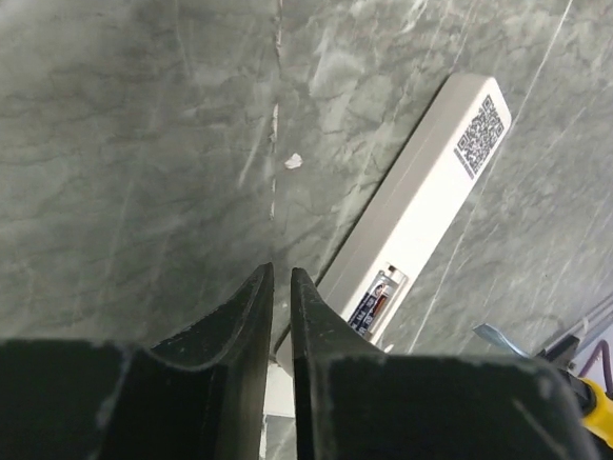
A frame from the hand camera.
Q: Work out how far the white remote control at (x=428, y=193) is from the camera's viewpoint.
A: I'd say 6.6 inches.
Q: How far off is point (x=71, y=323) from whoever took this picture?
A: It's roughly 4.7 inches from the lens.
Q: Along the viewing direction, how far away is point (x=223, y=132)?
A: 5.0 inches, roughly.
Q: Now find how far point (x=223, y=132) is from point (x=59, y=17).
A: It's about 2.0 inches.
Q: Give the 3D distance separating the white remote control at (x=428, y=193) and point (x=250, y=252).
A: They're about 3.0 inches apart.
Q: Depth estimate for point (x=92, y=257), please.
A: 4.5 inches from the camera.
Q: Which is further into the scene, point (x=468, y=299) or point (x=250, y=252)?
A: Point (x=468, y=299) is the more distant one.
